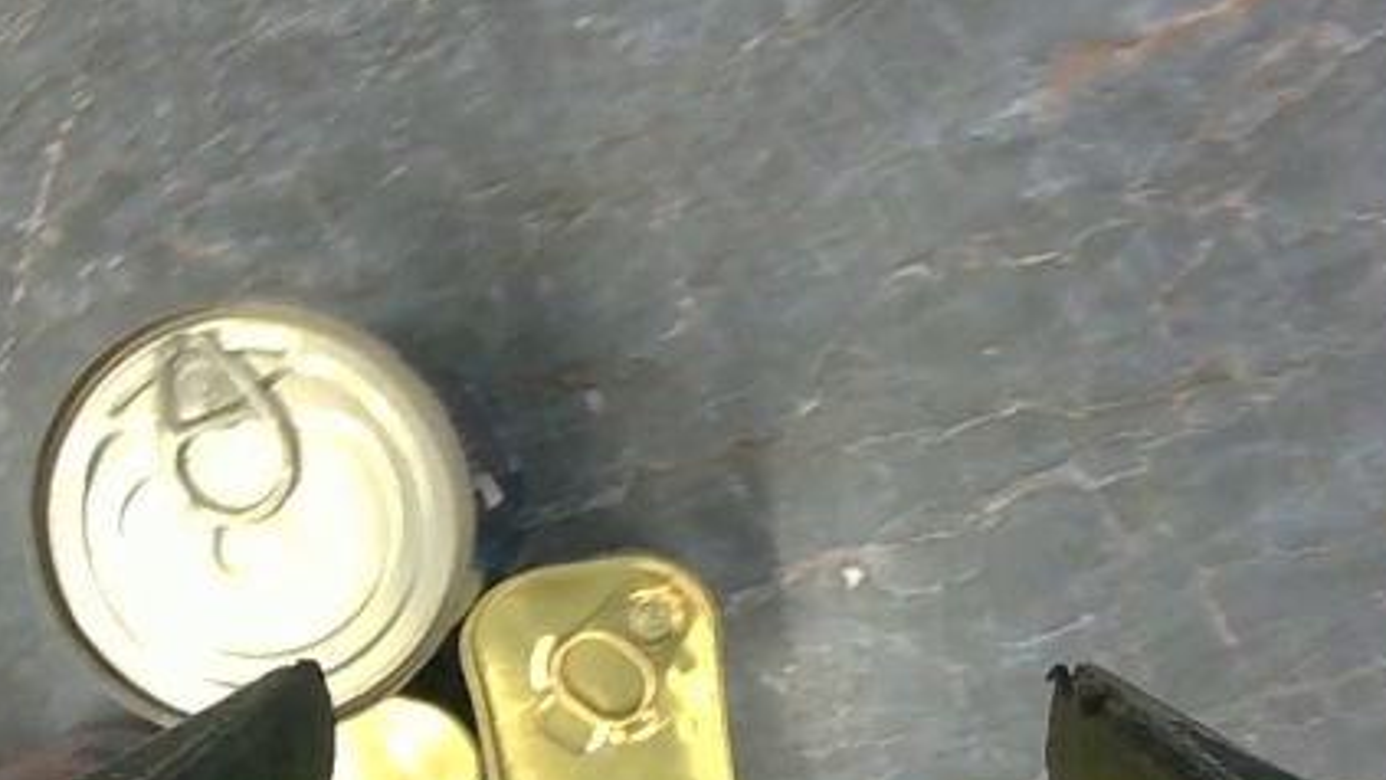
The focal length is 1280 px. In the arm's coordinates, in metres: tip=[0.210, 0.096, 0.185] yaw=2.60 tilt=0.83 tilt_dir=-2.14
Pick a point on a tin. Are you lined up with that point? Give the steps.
Tin: at (588, 660)
Going straight down, the gripper lands at: (668, 611)
Gap right in the image ~ -0.018 m
Gap up in the image ~ -0.011 m
Image right, in the arm's axes = (cos(yaw), sin(yaw)) = (cos(2.60), sin(2.60)) = (-0.857, 0.516)
Image up, in the arm's axes = (-sin(yaw), cos(yaw)) = (-0.516, -0.857)
Move = gap right * image right + gap up * image up = -0.018 * (-0.857, 0.516) + (-0.011) * (-0.516, -0.857) = (0.021, 0.000) m
New position = tip + move = (0.210, 0.096) + (0.021, 0.000) = (0.231, 0.096) m
Distance to move = sqrt(0.021**2 + 0.000**2) = 0.021 m
Lined up (within 0.02 m)? 0.021 >= 0.02, so no
